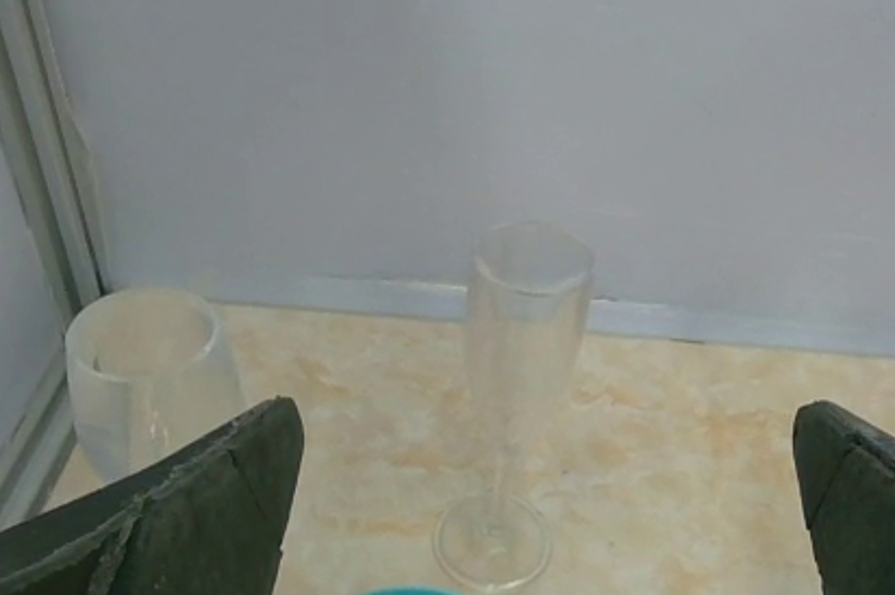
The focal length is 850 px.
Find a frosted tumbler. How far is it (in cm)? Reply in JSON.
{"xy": [177, 350], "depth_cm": 36.8}
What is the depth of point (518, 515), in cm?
51.4
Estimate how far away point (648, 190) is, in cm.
60.9
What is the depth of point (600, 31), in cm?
53.3
